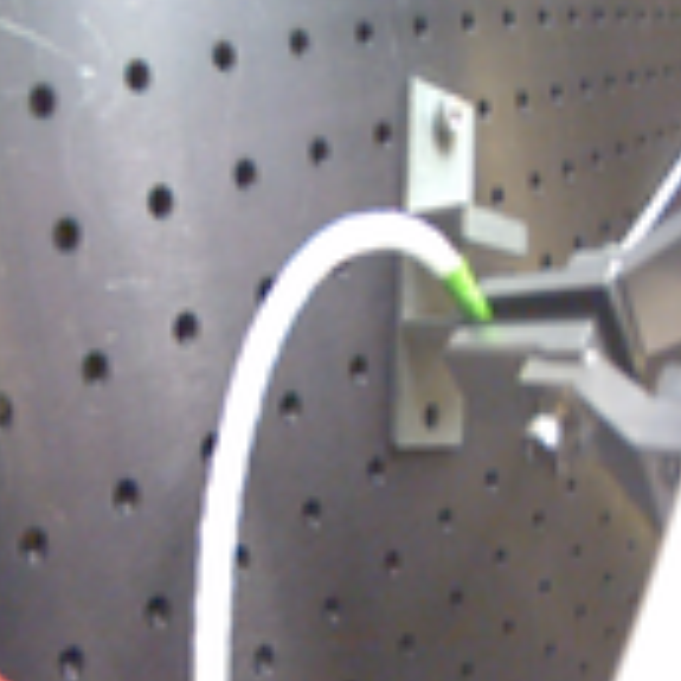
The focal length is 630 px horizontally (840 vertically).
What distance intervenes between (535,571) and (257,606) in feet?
0.424

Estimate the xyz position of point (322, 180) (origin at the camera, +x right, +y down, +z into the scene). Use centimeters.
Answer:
(-0.5, -3.5, 17.8)

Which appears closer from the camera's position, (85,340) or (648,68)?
(85,340)

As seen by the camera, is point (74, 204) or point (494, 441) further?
point (494, 441)

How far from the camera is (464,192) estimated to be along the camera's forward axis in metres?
0.209

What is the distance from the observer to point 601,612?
278 mm

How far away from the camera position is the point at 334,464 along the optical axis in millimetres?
182

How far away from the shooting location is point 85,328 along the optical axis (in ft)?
0.457

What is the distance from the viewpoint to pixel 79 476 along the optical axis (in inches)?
5.46

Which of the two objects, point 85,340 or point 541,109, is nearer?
point 85,340

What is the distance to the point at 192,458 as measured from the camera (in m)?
0.156

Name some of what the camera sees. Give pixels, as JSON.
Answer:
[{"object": "green band", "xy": [470, 293]}]

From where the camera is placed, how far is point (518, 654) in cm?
23.8

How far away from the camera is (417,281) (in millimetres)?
194

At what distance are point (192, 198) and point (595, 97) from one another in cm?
19.8

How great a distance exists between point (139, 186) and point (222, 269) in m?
0.028

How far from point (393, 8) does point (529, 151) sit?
75 millimetres

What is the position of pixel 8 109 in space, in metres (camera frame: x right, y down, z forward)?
(-0.076, -0.040, 0.126)
